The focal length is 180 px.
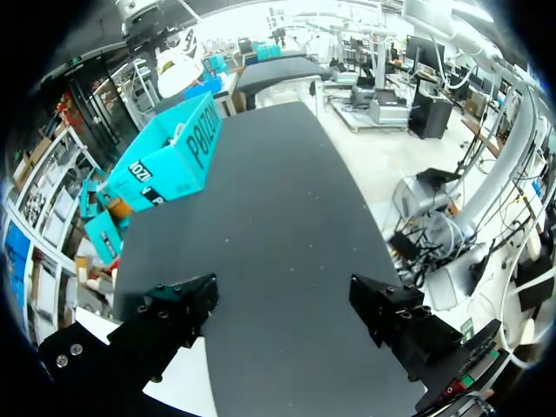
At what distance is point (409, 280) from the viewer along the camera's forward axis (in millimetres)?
727

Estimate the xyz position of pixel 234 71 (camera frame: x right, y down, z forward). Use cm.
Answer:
(-50.8, -157.1, 164.3)

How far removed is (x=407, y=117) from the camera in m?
1.48

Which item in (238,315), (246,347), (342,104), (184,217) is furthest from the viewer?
(342,104)

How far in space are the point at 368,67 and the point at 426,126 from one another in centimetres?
189.1

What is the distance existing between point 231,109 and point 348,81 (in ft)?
7.50

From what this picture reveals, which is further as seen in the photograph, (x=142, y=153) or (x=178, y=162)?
(x=142, y=153)

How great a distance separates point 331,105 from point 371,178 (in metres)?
1.38

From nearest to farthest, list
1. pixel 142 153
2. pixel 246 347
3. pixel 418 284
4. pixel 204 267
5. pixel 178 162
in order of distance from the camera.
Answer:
pixel 246 347
pixel 204 267
pixel 178 162
pixel 142 153
pixel 418 284

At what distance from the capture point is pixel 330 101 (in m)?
2.11

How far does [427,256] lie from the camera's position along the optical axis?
76.1 cm

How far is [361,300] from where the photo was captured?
86 millimetres

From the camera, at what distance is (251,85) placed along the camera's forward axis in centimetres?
107.2

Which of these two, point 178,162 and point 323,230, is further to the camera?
point 178,162

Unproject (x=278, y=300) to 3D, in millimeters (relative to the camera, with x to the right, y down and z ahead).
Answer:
(-1, 151, 275)

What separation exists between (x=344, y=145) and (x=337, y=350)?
1677 millimetres

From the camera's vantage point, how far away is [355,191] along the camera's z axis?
1.224 feet

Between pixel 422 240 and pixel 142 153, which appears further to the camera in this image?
pixel 422 240

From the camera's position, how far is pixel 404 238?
2.842 feet

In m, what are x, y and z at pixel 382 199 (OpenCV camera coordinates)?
(0.745, -0.067, 1.168)

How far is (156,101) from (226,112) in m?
2.58

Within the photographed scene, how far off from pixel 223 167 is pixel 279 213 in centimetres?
24.3

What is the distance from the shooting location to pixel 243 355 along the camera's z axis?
22.5cm
